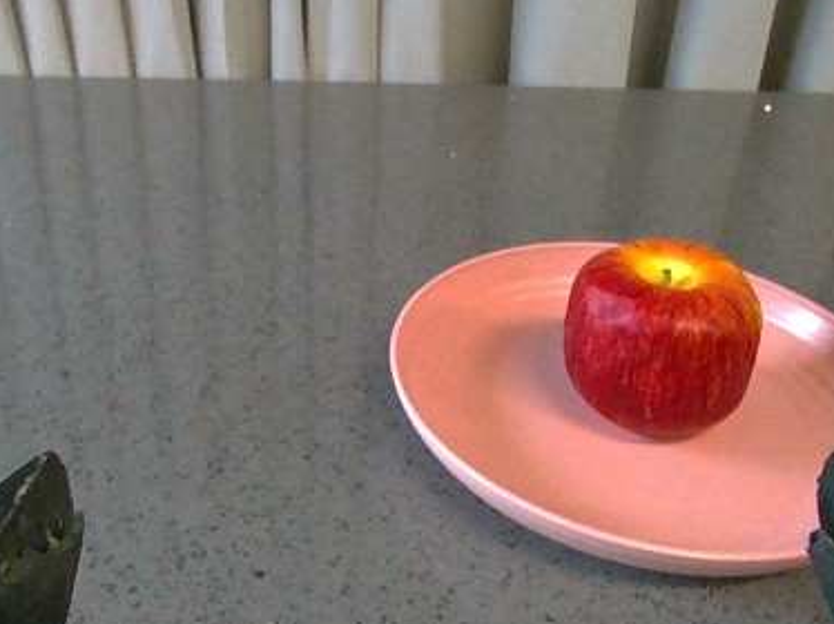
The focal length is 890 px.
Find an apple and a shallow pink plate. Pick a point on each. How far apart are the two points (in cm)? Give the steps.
Apple: at (665, 310), depth ≈ 30.4 cm
Shallow pink plate: at (719, 500), depth ≈ 31.4 cm
Difference in the image plane ≈ 7.1 cm
Depth difference = 31.4 - 30.4 = 1.0 cm
Distance = √(difference in the image plane² + depth difference²) = √(7.1² + 1.0²) = 7.2 cm
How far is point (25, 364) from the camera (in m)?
0.387
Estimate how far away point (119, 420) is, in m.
0.354
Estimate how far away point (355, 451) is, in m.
0.339
